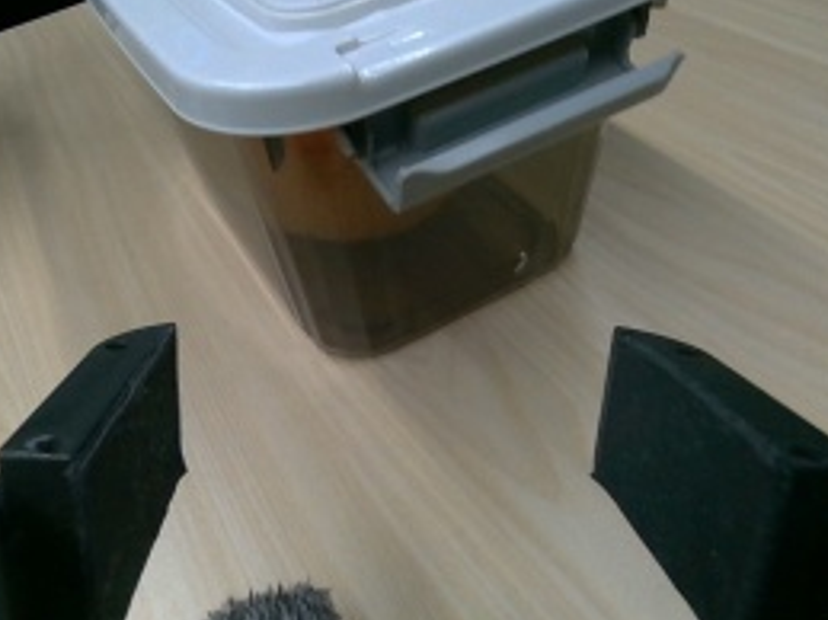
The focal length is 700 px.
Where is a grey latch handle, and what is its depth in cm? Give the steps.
Position in the image: (410, 177)
Opposite edges: (378, 187), (673, 73)
Size in pixels = sqrt((673 - 378)^2 + (187 - 73)^2) = 316 px
True size ≈ 8.5 cm
Depth = focal length * true size / size in pixels = 700 * 8.5 / 316 = 18.8 cm
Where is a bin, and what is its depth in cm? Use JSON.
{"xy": [404, 75], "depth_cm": 17.1}
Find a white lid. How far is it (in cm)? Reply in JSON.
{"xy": [305, 23], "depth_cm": 19.5}
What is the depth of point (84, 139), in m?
0.44
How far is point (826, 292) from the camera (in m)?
0.26
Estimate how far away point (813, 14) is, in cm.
40.2
